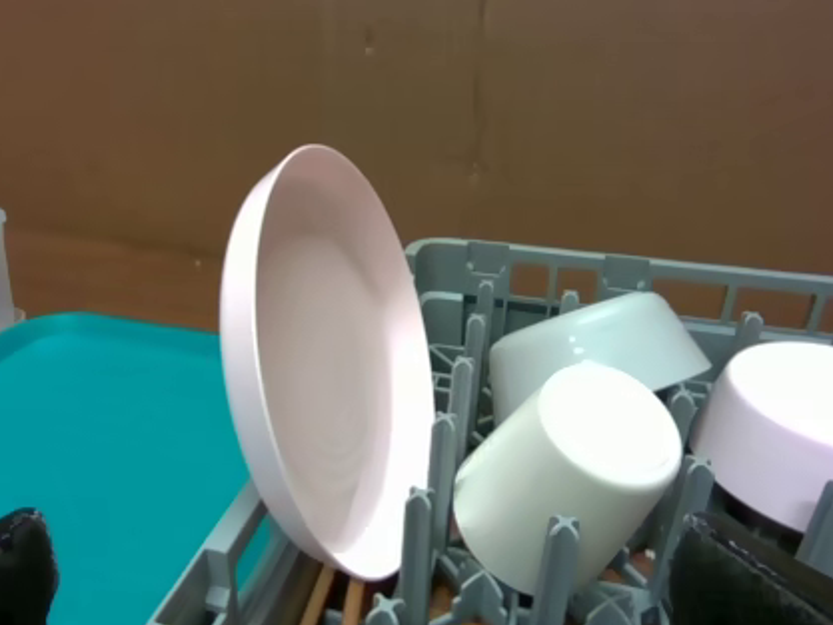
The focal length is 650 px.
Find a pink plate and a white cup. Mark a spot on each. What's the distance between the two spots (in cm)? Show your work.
Pink plate: at (328, 372), depth ≈ 30.2 cm
White cup: at (580, 458), depth ≈ 22.9 cm
Difference in the image plane ≈ 9.5 cm
Depth difference = 30.2 − 22.9 = 7.3 cm
Distance = √(difference in the image plane² + depth difference²) = √(9.5² + 7.3²) = 12.0 cm
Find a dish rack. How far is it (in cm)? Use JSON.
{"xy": [220, 624], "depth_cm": 20.4}
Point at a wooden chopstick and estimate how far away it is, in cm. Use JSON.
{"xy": [310, 620], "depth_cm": 26.4}
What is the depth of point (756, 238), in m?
0.53
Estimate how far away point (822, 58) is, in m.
0.46
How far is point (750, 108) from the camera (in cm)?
49.1
